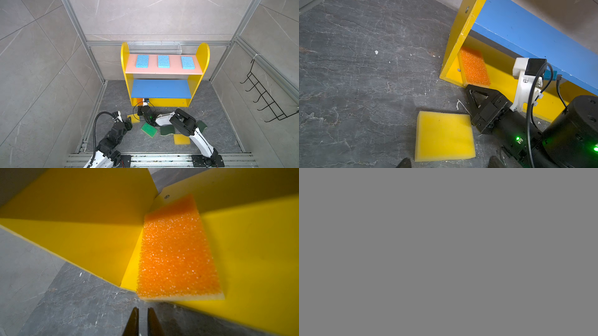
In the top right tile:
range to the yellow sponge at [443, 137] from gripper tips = 11.6 cm
